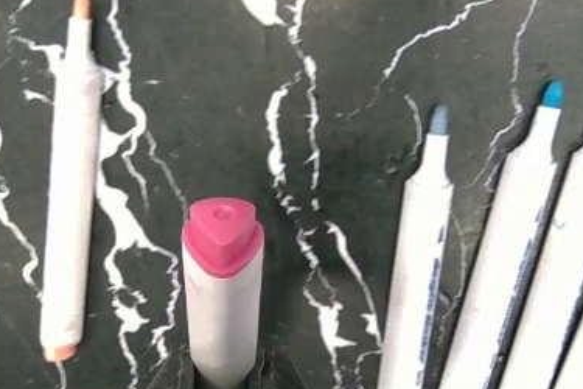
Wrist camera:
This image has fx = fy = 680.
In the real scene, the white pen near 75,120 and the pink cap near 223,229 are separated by 10 centimeters, point to point.
